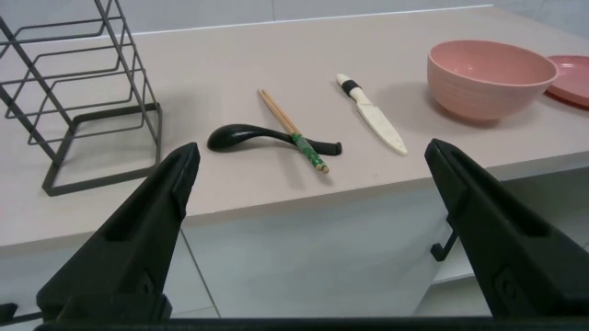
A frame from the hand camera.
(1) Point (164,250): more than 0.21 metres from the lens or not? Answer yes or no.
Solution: no
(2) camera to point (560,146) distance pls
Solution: about 0.361 metres
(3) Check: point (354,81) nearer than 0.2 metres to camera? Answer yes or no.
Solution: no
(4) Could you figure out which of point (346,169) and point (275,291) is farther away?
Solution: point (275,291)
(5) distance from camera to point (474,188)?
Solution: about 0.097 metres
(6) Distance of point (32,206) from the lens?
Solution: about 0.313 metres
